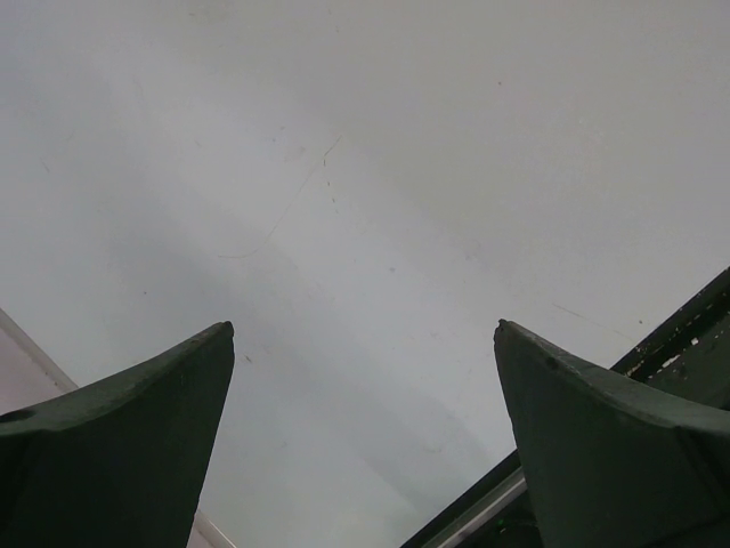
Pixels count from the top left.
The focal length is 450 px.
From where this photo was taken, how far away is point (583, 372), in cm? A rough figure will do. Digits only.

10

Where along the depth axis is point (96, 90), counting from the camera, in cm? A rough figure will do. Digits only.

43

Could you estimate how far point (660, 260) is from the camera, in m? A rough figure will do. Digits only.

0.36

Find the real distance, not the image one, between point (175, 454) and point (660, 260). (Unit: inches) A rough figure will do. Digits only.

15

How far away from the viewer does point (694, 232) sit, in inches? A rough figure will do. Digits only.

14

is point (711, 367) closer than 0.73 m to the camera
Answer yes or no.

Yes

